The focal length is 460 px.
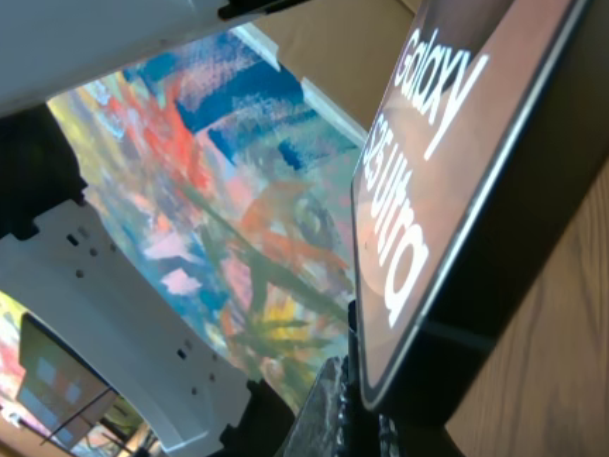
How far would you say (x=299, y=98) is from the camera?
83.9 cm

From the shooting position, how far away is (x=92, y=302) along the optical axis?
0.30m

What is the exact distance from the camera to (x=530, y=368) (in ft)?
1.16

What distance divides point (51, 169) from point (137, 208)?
3.318 feet

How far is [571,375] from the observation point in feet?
1.02

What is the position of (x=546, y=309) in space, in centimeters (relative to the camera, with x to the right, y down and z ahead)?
(21.5, 7.2, 38.5)

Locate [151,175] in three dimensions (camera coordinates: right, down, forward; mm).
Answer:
(-369, -130, 1166)

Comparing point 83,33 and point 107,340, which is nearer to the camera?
point 83,33

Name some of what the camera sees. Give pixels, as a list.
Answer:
- phone [475, 141]

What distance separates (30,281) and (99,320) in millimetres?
45

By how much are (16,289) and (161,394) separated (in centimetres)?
10.8

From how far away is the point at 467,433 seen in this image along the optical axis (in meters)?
0.37

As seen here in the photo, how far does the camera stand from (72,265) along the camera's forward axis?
0.30 meters

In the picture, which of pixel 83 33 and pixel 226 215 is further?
pixel 226 215

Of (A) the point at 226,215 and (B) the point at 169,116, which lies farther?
(A) the point at 226,215

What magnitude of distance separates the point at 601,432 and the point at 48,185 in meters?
0.37

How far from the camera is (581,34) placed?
43mm

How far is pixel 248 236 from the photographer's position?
3.679 ft
